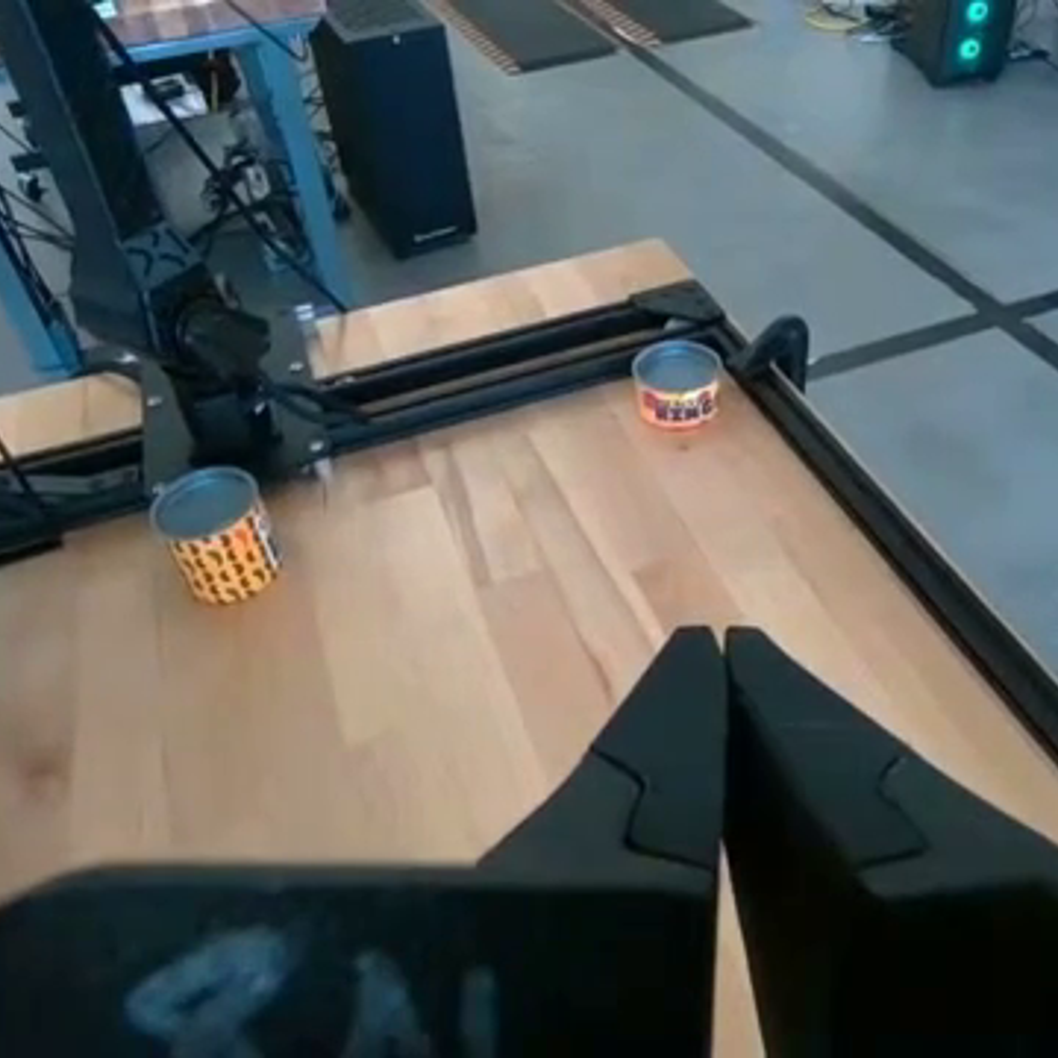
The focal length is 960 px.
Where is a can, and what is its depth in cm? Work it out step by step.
Location: (210, 515)
Endpoints: (188, 473), (249, 594)
Span in pixels = √((249 − 188)² + (594 − 473)²) = 136 px
Real span ≈ 8.5 cm
Depth = focal length × real span / span in pixels = 960 × 8.5 / 136 = 60.0 cm
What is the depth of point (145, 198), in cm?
54.0
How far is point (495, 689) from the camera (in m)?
0.537
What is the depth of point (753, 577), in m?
0.587
